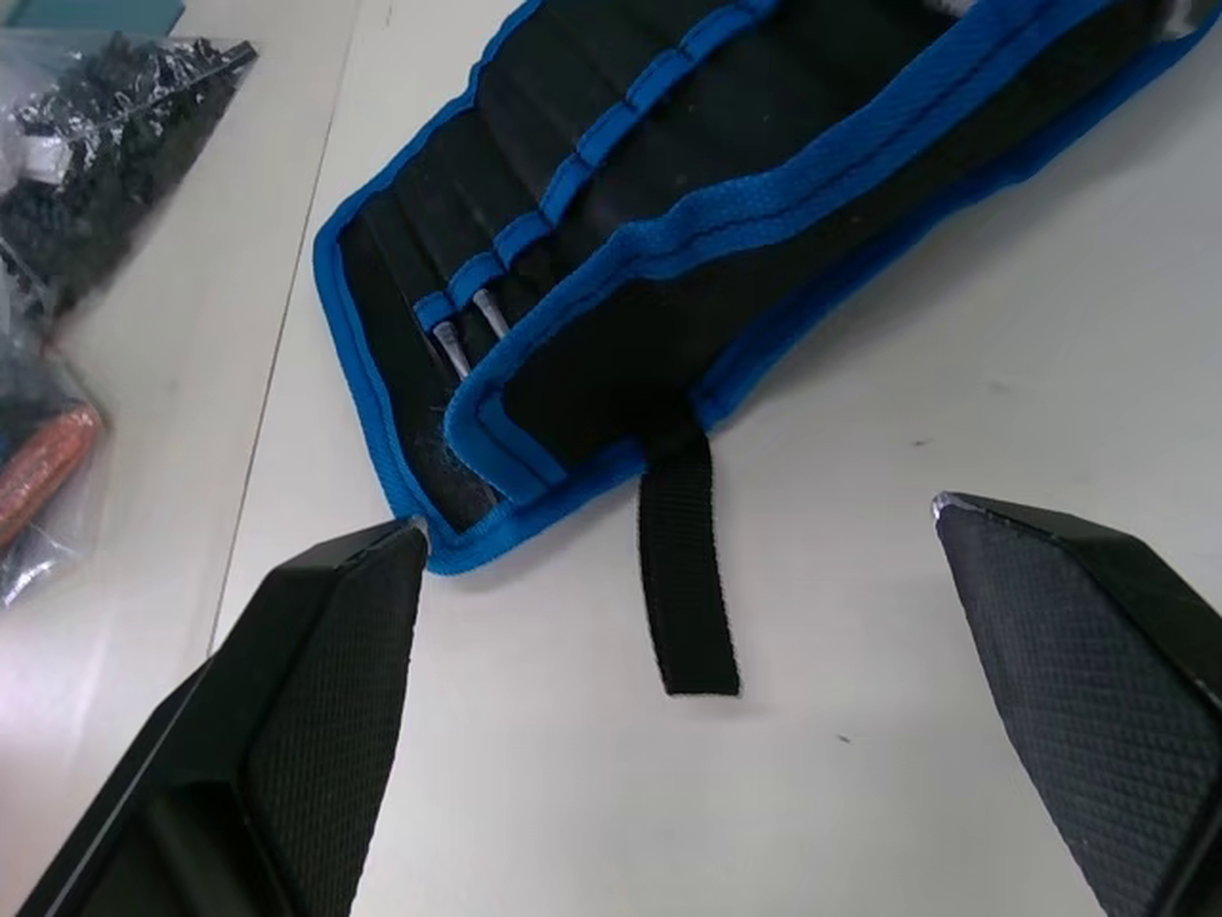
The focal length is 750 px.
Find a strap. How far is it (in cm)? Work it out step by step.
Pixel: (688, 560)
Edges: (668, 455), (698, 694)
Size in the image = √((698 − 668)² + (694 − 455)²) = 241 px
True size ≈ 5.1 cm
Depth = focal length × true size ÷ size in the image = 750 × 5.1 ÷ 241 = 15.9 cm
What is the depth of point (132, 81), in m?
0.37
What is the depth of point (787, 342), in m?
0.16
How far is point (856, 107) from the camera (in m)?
0.14
